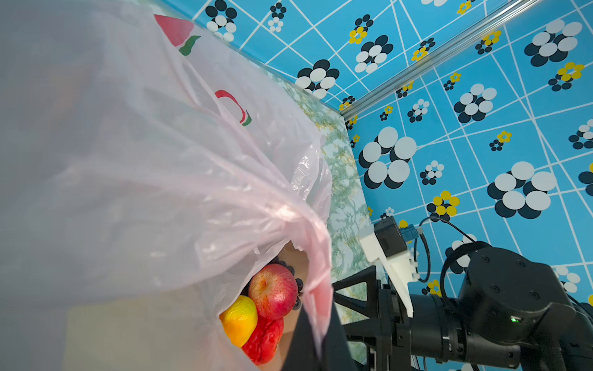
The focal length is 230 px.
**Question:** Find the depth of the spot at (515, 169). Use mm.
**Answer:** approx. 575 mm

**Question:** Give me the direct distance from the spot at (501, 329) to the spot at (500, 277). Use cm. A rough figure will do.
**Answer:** approx. 4 cm

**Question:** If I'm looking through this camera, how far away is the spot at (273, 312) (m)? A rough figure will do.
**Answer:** approx. 0.30 m

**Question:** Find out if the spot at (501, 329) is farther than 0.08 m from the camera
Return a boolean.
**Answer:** true

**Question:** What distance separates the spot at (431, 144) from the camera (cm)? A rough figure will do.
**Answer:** approx. 72 cm

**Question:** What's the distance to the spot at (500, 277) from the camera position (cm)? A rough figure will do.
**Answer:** approx. 19 cm

